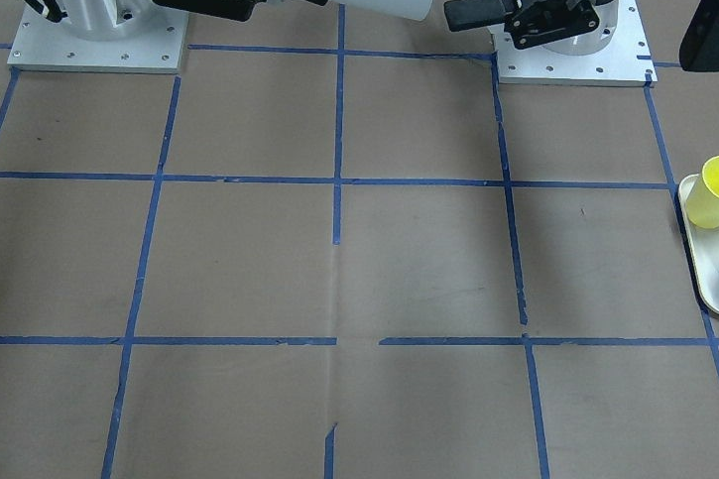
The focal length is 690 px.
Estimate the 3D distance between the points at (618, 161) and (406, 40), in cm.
38.2
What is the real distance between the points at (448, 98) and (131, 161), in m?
0.471
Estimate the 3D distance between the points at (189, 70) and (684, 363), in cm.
80.9
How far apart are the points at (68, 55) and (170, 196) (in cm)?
30.4
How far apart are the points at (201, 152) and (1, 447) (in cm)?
44.8
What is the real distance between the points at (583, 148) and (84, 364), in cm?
73.6
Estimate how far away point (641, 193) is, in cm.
98.5
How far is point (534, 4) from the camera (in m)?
0.445
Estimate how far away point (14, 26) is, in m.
1.082
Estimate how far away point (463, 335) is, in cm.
86.3
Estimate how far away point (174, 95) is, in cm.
103.4
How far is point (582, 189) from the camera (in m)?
0.981
